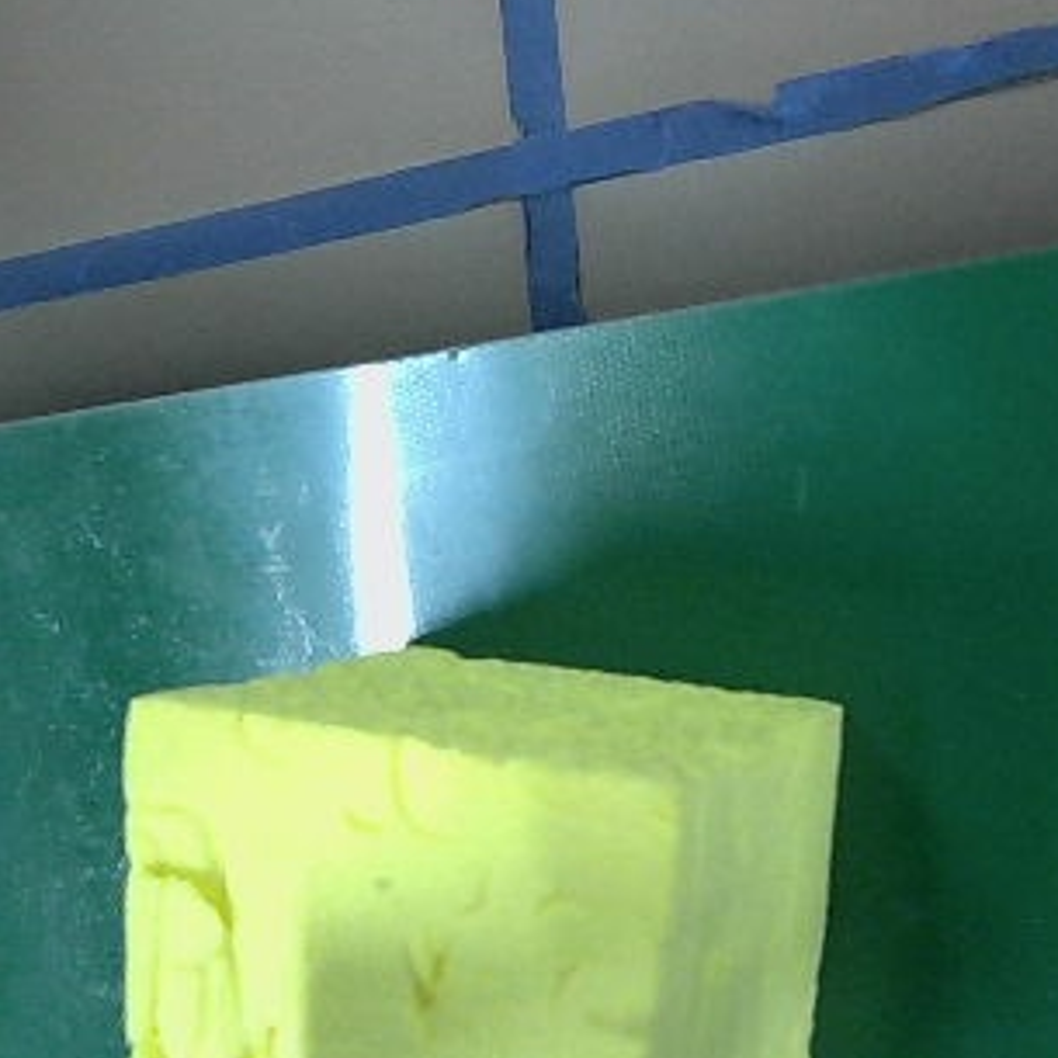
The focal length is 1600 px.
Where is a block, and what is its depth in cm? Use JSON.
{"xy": [473, 924], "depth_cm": 14.8}
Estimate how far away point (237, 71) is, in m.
0.300
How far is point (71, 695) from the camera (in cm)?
23.1
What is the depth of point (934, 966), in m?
0.183
